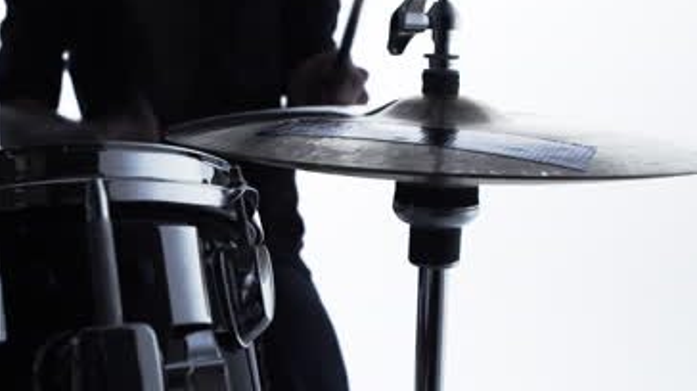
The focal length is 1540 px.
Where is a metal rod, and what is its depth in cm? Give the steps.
Position in the image: (104, 259)
Edges: (96, 181), (110, 324)
Apparent size = sqrt((110 - 96)**2 + (324 - 181)**2) = 144 px
Real size ~ 8.0 cm
Depth = focal length * real size / apparent size = 1540 * 8.0 / 144 = 85.6 cm
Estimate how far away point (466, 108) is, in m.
1.002
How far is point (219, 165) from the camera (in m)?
0.950
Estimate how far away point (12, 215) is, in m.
0.889
